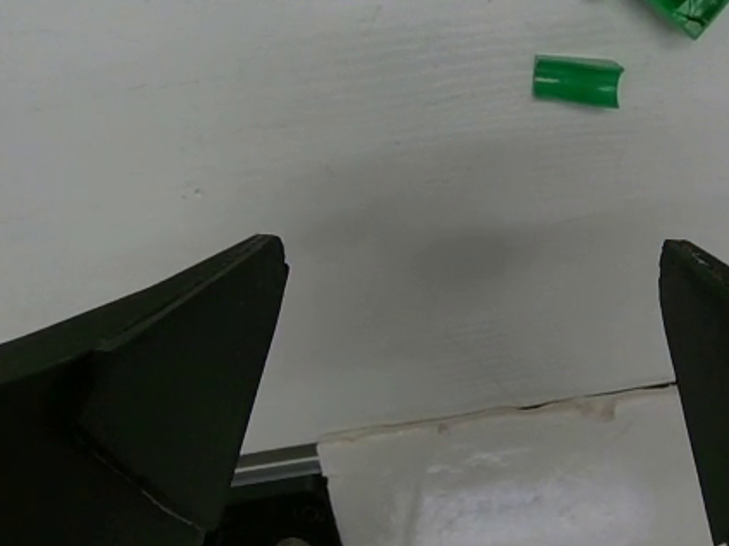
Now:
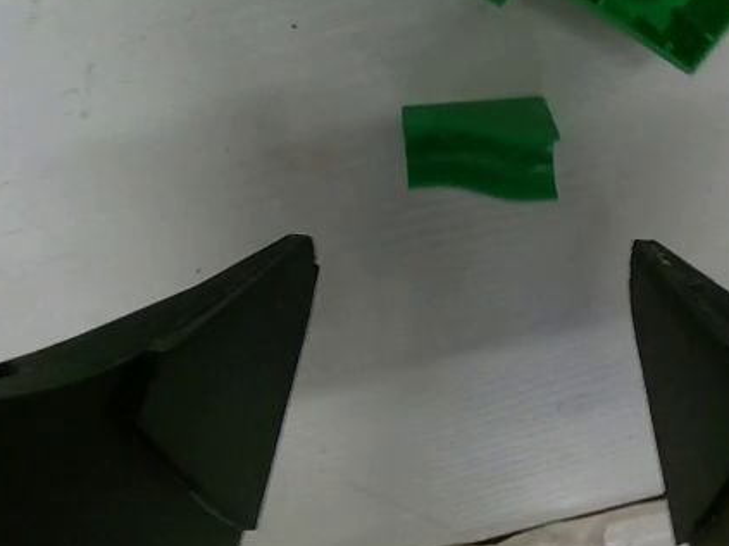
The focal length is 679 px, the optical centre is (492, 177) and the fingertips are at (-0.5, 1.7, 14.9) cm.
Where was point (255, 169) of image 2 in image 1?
[447, 79]
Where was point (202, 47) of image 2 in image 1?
[439, 5]
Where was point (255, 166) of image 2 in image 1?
[447, 77]
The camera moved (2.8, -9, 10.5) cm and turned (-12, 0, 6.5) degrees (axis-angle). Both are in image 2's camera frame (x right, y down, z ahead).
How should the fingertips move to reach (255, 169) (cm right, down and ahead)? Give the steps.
Match in image 1: (447, 79)
Lens distortion: small
Corrected for the turn = (447, 79) rotated by (12, 0, -6.5) degrees = (425, -66)
Parallax in y = -66 - 169 = -235 px
Pixels from centre = -66 - 177 = -243 px
Depth = (focal length * move down - pixels from centre * move ahead) / parallax = (679 * (-9) - (-243) * 10.5) / (-235) = (-6111 - (-2551.5)) / (-235) = -3559.5 / (-235) = 15.1 cm
Right of the camera = (x - centre x) * depth / focal length = (255 - 492) * 15.1 / 679 = -5.3 cm
Down from the camera = (y - centre y) * depth / focal length = (169 - 177) * 15.1 / 679 = -0.2 cm
From the fingertips = (right, down, depth) - fingertips = (-5.3, -0.2, 15.1) - (-0.5, 1.7, 14.9) = (-4.8, -1.9, 0.2) cm
Between the fingers? maybe
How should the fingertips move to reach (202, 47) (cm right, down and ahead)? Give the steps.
Match in image 1: (439, 5)
Lens distortion: small
Corrected for the turn = (439, 5) rotated by (12, 0, -6.5) degrees = (406, -149)
Parallax in x = 406 - 202 = 204 px
Pixels from centre = 406 - 492 = -86 px
Depth = (focal length * move right - pixels from centre * move ahead) / parallax = (679 * 2.8 - (-86) * 10.5) / 204 = (1901.2 - (-903)) / 204 = 2804.2 / 204 = 13.7 cm
Right of the camera = (x - centre x) * depth / focal length = (202 - 492) * 13.7 / 679 = -5.9 cm
Down from the camera = (y - centre y) * depth / focal length = (47 - 177) * 13.7 / 679 = -2.6 cm
From the fingertips = (right, down, depth) - fingertips = (-5.9, -2.6, 13.7) - (-0.5, 1.7, 14.9) = (-5.4, -4.3, -1.2) cm
Between the fingers? no
